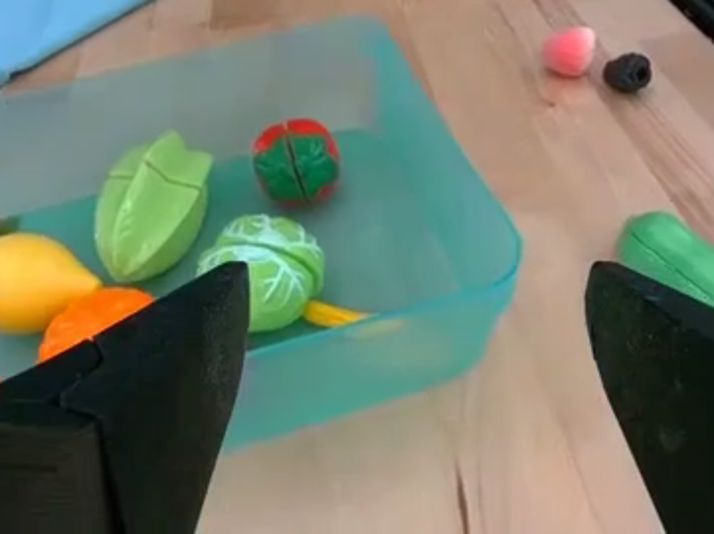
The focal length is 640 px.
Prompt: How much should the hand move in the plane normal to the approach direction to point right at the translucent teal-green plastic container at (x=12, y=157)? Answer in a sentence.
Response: Move 19 cm left and 4 cm down.

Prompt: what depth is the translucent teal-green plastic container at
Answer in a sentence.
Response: I'd say 32 cm.

